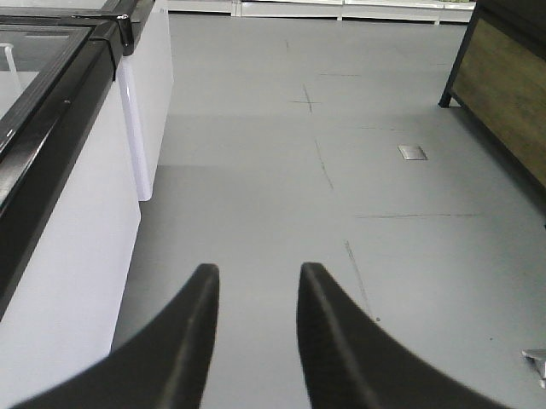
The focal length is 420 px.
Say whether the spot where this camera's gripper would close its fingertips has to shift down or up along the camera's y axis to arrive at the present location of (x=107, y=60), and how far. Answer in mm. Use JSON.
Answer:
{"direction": "up", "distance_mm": 256}

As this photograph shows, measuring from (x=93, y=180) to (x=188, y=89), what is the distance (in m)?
1.831

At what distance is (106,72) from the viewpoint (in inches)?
29.45

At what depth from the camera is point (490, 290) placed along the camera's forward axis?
1.404 meters

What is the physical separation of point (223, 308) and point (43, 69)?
34.09 inches

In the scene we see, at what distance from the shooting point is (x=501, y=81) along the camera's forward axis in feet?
6.336

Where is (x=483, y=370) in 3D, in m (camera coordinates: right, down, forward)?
(0.614, 0.513, 1.183)

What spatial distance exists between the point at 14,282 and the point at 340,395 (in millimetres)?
423

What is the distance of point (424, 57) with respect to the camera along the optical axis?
3050 millimetres

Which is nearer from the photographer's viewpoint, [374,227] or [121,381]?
[121,381]

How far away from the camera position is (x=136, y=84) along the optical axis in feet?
3.212

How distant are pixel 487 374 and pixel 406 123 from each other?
1391 mm

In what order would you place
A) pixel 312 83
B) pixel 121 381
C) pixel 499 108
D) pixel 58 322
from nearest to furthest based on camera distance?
pixel 121 381
pixel 58 322
pixel 499 108
pixel 312 83

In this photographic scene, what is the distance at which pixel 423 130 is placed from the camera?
2209 mm

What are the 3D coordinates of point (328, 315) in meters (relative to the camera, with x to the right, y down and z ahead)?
(0.013, 0.026, 0.086)

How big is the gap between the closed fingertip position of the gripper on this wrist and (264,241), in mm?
1400

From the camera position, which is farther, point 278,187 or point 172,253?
point 278,187

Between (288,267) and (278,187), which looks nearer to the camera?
(288,267)

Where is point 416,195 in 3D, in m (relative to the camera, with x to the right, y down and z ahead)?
(0.645, 0.039, 1.774)

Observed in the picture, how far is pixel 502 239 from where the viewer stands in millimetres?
1596

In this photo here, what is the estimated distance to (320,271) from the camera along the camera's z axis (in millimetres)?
107

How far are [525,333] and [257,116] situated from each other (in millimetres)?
1501

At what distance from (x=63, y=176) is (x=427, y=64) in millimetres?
2906

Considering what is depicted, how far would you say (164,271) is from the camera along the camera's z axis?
1380mm

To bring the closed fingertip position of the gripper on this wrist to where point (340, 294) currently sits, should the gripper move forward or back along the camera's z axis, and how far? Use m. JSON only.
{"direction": "back", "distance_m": 0.026}

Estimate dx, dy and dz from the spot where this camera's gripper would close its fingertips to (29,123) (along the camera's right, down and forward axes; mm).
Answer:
(-284, -106, 396)

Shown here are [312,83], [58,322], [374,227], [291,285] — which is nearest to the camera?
[58,322]
